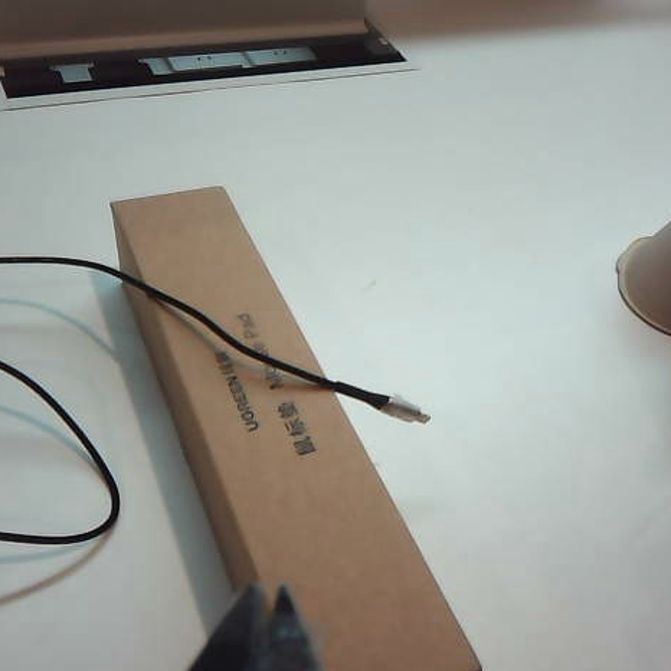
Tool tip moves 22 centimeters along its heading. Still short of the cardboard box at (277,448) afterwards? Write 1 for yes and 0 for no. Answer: 0
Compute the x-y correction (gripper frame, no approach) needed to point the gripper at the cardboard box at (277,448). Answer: left 1.6 centimeters, then down 9.7 centimeters
